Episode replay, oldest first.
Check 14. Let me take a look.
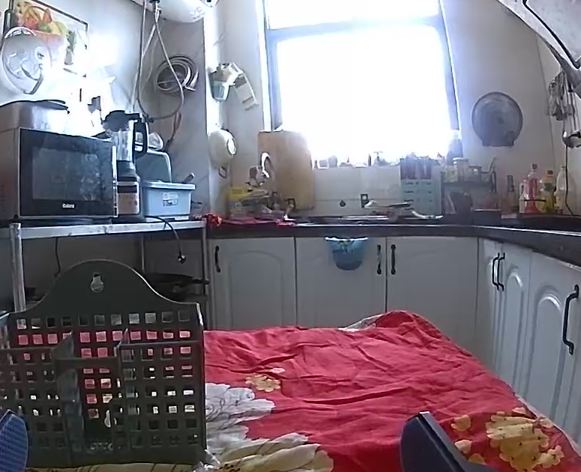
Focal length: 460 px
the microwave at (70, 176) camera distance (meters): 1.2
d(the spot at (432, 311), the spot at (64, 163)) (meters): 1.5
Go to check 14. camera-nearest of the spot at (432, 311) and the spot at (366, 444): spot at (366, 444)
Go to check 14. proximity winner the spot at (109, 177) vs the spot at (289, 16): spot at (109, 177)
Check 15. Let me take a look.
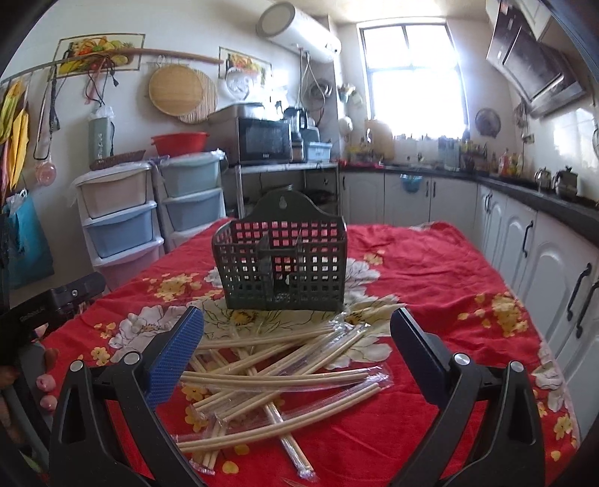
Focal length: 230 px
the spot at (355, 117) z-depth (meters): 2.2
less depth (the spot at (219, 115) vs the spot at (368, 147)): spot at (219, 115)
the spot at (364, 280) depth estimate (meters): 0.4
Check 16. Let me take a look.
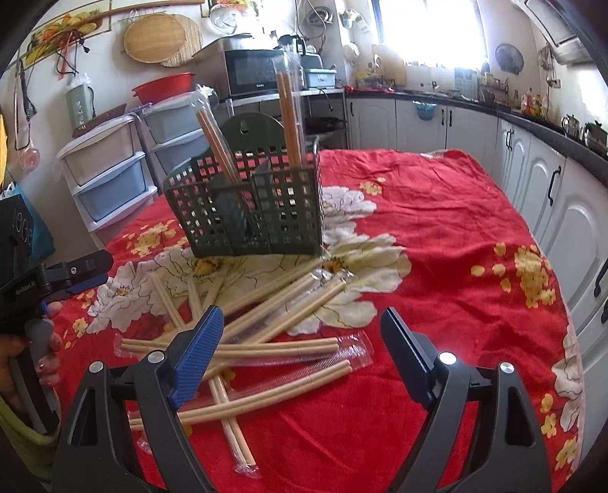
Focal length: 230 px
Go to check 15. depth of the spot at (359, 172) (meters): 1.9
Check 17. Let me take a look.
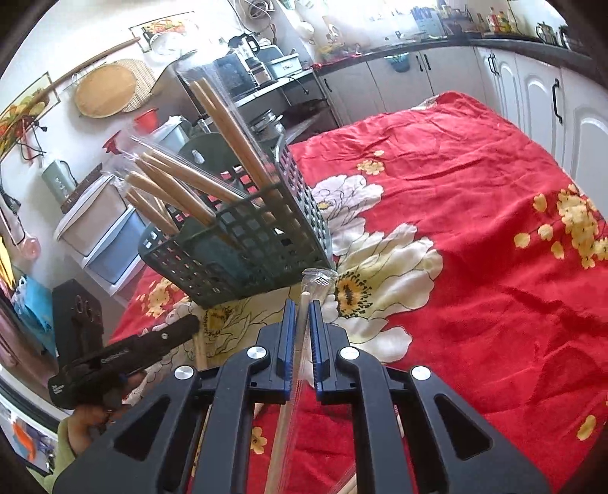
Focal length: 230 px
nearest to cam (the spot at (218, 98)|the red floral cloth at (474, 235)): spot at (218, 98)
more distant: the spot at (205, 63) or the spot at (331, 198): spot at (331, 198)
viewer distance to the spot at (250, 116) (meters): 1.5
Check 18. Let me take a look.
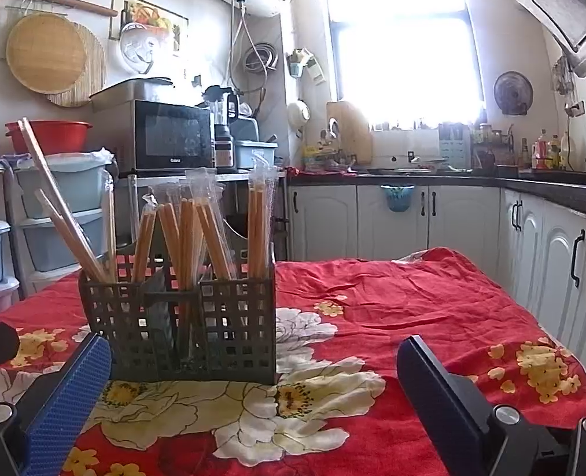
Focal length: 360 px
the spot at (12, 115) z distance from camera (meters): 0.9
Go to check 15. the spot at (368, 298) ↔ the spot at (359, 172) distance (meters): 1.7
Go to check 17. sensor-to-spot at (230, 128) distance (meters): 0.1
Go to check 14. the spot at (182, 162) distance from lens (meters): 2.4
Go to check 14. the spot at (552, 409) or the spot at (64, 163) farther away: spot at (64, 163)
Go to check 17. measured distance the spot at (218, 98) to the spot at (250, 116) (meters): 1.7
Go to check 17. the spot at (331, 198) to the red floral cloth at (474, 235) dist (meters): 0.2
